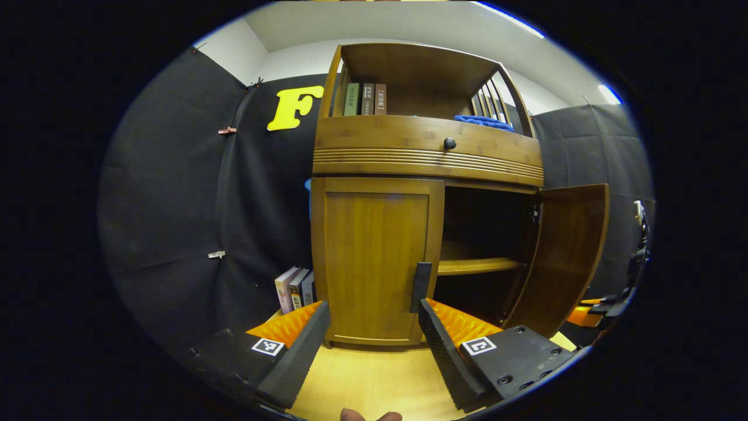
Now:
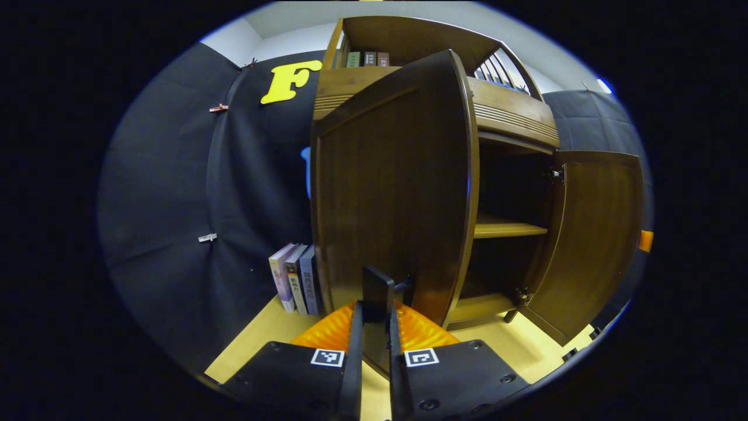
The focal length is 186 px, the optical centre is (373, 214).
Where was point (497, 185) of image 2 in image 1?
[485, 217]
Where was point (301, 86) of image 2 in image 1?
[304, 114]
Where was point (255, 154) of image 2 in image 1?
[262, 180]
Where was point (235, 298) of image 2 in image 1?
[240, 310]
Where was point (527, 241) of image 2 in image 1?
[508, 273]
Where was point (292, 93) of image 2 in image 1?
[296, 122]
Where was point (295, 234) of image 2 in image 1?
[298, 258]
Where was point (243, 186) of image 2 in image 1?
[251, 209]
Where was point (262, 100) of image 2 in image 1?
[268, 127]
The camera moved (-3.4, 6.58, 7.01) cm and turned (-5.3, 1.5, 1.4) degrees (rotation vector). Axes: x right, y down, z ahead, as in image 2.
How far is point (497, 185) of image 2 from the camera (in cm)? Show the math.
Match in image 1: (485, 217)
Lens distortion: too large to triangulate
Estimated depth ≈ 56.5 cm
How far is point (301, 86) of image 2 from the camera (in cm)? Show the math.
Match in image 1: (304, 114)
Lens distortion: too large to triangulate
Estimated depth ≈ 64.3 cm
